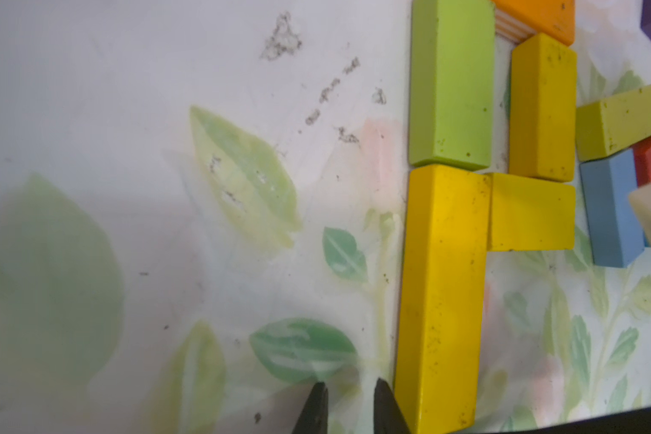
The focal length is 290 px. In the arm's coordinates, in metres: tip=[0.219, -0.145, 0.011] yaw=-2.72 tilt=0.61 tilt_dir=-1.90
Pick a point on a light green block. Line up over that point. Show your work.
Light green block: pixel (454, 15)
Spot straight below the gripper: (345, 389)
Gap right in the image ≈ 0.038 m
Gap up in the image ≈ 0.124 m
Image right, in the arm's axes = (cos(yaw), sin(yaw)) = (cos(-2.72), sin(-2.72)) = (-0.912, -0.409)
Image up, in the arm's axes = (-sin(yaw), cos(yaw)) = (0.409, -0.912)
Move = gap right * image right + gap up * image up = 0.038 * (-0.912, -0.409) + 0.124 * (0.409, -0.912) = (0.016, -0.129) m
Target = tip + move = (0.219, -0.145) + (0.016, -0.129) = (0.235, -0.274) m
Distance to move = sqrt(0.016^2 + (-0.129)^2) = 0.130 m
Lined up before moving (within 0.02 m)? 0.130 >= 0.02, so no
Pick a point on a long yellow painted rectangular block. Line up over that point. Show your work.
Long yellow painted rectangular block: pixel (448, 193)
Spot straight below the gripper: (345, 389)
Gap right in the image ≈ 0.035 m
Gap up in the image ≈ 0.064 m
Image right, in the arm's axes = (cos(yaw), sin(yaw)) = (cos(-2.72), sin(-2.72)) = (-0.912, -0.409)
Image up, in the arm's axes = (-sin(yaw), cos(yaw)) = (0.409, -0.912)
Move = gap right * image right + gap up * image up = 0.035 * (-0.912, -0.409) + 0.064 * (0.409, -0.912) = (-0.006, -0.073) m
Target = tip + move = (0.219, -0.145) + (-0.006, -0.073) = (0.213, -0.218) m
Distance to move = sqrt((-0.006)^2 + (-0.073)^2) = 0.073 m
Lined up before moving (within 0.02 m)? 0.073 >= 0.02, so no
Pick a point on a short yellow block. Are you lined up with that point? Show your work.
Short yellow block: pixel (530, 205)
Spot straight below the gripper: (345, 389)
Gap right in the image ≈ 0.083 m
Gap up in the image ≈ 0.061 m
Image right, in the arm's axes = (cos(yaw), sin(yaw)) = (cos(-2.72), sin(-2.72)) = (-0.912, -0.409)
Image up, in the arm's axes = (-sin(yaw), cos(yaw)) = (0.409, -0.912)
Move = gap right * image right + gap up * image up = 0.083 * (-0.912, -0.409) + 0.061 * (0.409, -0.912) = (-0.051, -0.090) m
Target = tip + move = (0.219, -0.145) + (-0.051, -0.090) = (0.168, -0.235) m
Distance to move = sqrt((-0.051)^2 + (-0.090)^2) = 0.103 m
Lined up (within 0.02 m)? 0.103 >= 0.02, so no
